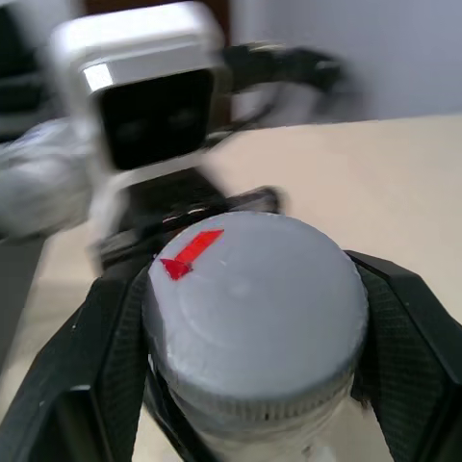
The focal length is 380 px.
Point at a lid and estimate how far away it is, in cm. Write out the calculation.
Position in the image: (254, 309)
Edge pixels: (147, 299), (363, 333)
Span in pixels = √((363 − 147)² + (333 − 299)²) = 219 px
Actual span ≈ 4.3 cm
Distance = focal length × actual span ÷ span in pixels = 380 × 4.3 ÷ 219 = 7.5 cm
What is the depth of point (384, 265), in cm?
8.4
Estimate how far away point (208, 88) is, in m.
0.123
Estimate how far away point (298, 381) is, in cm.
6.6
